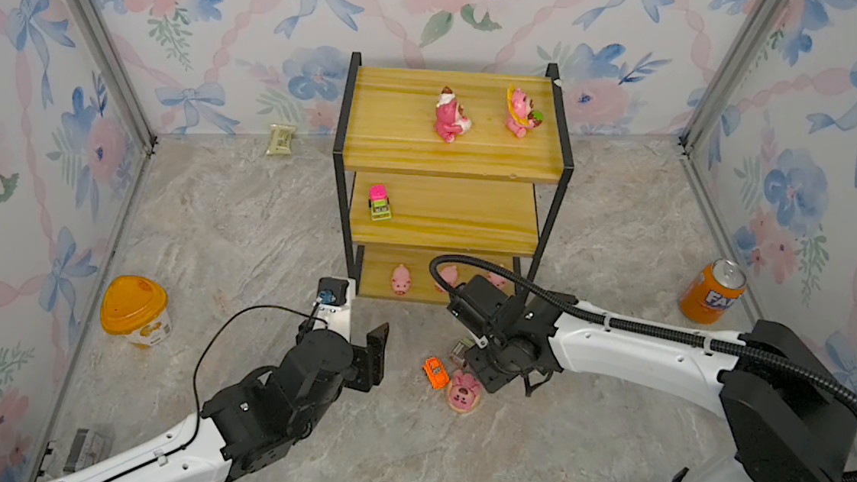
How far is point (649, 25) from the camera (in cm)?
104.9
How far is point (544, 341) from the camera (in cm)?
61.4
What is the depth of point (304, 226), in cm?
108.3
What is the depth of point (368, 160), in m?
0.730
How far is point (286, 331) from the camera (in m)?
0.952
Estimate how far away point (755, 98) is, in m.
1.065
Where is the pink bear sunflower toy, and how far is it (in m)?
(521, 116), 0.723 m
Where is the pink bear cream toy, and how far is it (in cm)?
(451, 121), 72.8 cm
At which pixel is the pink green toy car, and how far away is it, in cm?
(379, 200), 86.7 cm
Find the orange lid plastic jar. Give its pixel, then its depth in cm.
(134, 308), 85.1 cm
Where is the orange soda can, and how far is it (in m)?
(704, 299), 0.905 m
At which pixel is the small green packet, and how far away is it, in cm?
(279, 145), 119.8 cm
